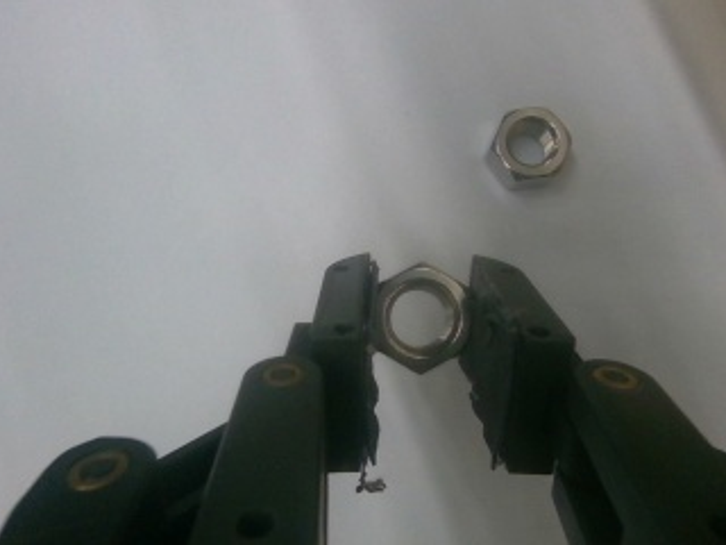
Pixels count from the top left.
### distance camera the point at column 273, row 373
7.5 centimeters

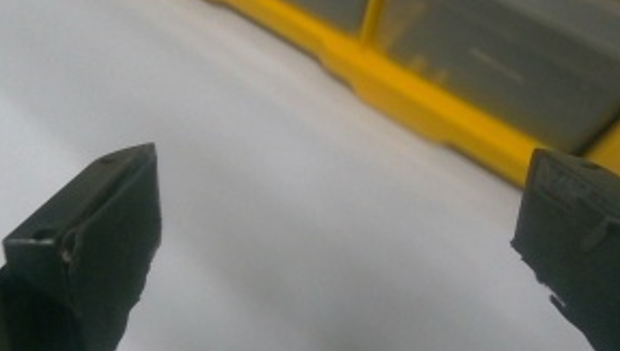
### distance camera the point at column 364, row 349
19.5 centimeters

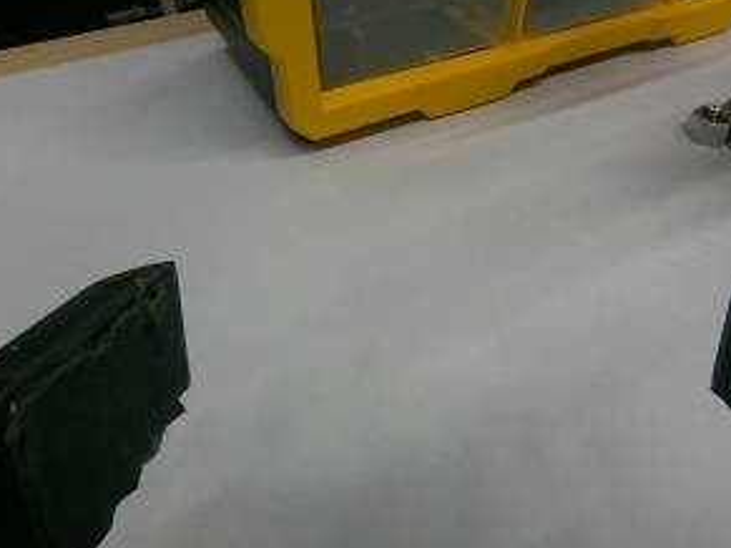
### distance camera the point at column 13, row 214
25.6 centimeters

